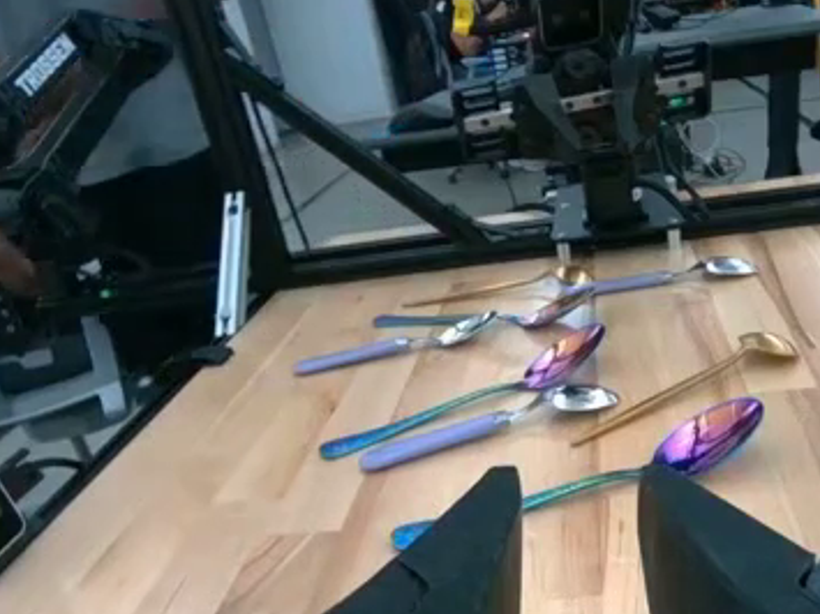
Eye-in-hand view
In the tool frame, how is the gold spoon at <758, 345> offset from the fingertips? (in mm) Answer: right 147 millimetres / down 108 millimetres / forward 373 millimetres
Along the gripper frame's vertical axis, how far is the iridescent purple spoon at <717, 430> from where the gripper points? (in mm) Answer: down 114 millimetres
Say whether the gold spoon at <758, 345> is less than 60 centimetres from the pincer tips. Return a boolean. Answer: true
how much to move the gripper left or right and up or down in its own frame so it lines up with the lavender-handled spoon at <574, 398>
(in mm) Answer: right 23 millimetres / down 132 millimetres
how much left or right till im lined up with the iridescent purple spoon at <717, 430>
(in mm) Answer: right 92 millimetres
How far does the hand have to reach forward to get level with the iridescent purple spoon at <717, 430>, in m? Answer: approx. 0.258 metres
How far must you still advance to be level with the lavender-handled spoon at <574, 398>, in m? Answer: approx. 0.340 metres
